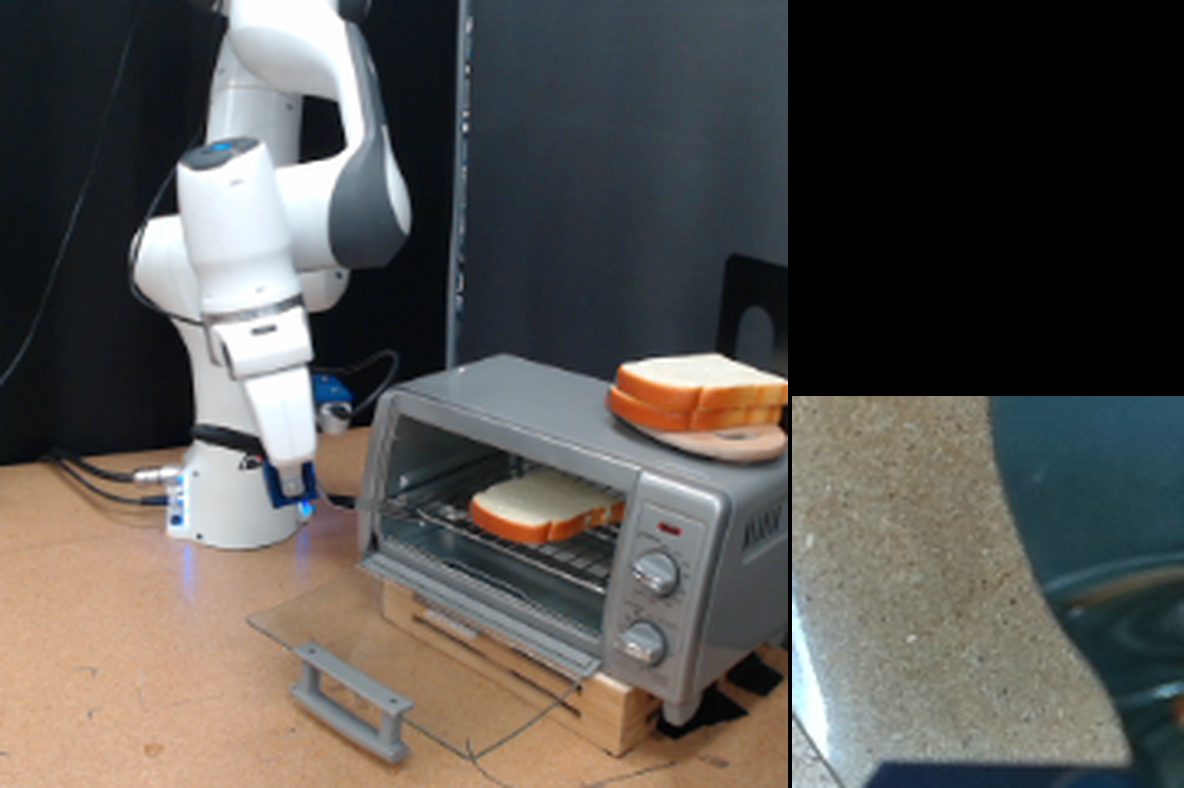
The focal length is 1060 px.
| the spot at (x=1116, y=484) depth (from camera) | 9.5 centimeters |
| the spot at (x=1005, y=571) depth estimate | 27.1 centimeters |
| d(the spot at (x=793, y=744), the spot at (x=1005, y=571)) | 6.8 centimeters |
